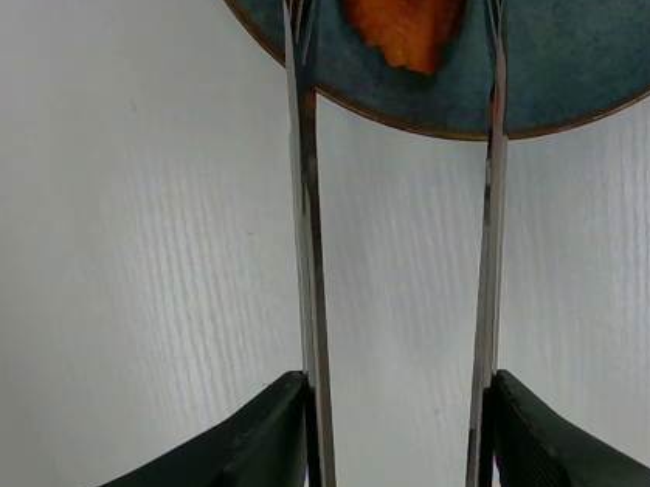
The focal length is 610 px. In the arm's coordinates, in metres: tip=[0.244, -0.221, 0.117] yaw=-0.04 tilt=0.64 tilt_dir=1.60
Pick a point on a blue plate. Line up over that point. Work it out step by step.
Blue plate: at (613, 13)
Spot straight below the gripper: (412, 295)
Offset right in the picture: about 0.069 m
Offset up in the picture: about 0.103 m
Picture right, in the arm's axes = (cos(yaw), sin(yaw)) = (cos(-0.04), sin(-0.04)) = (0.999, -0.040)
Picture up, in the arm's axes = (-sin(yaw), cos(yaw)) = (0.040, 0.999)
Move = offset right * picture right + offset up * picture up = 0.069 * (0.999, -0.040) + 0.103 * (0.040, 0.999) = (0.073, 0.100) m
New position = tip + move = (0.244, -0.221) + (0.073, 0.100) = (0.317, -0.121) m
Distance to move = sqrt(0.073^2 + 0.100^2) = 0.124 m
Lined up already (within 0.02 m)? 0.124 >= 0.02, so no
